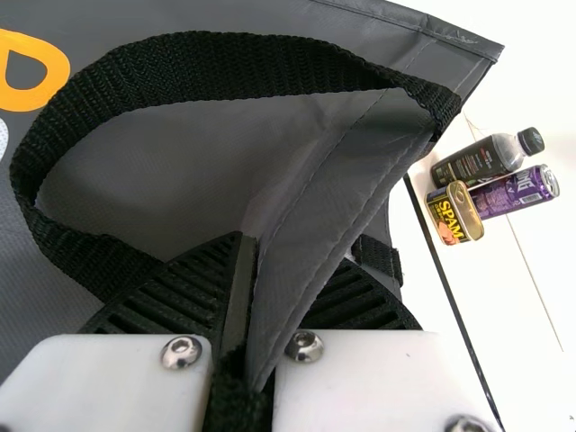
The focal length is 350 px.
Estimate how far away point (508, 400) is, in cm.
55.1
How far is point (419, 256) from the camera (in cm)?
53.8
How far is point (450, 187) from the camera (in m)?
0.559
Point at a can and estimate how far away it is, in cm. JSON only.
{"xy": [453, 211], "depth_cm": 55.5}
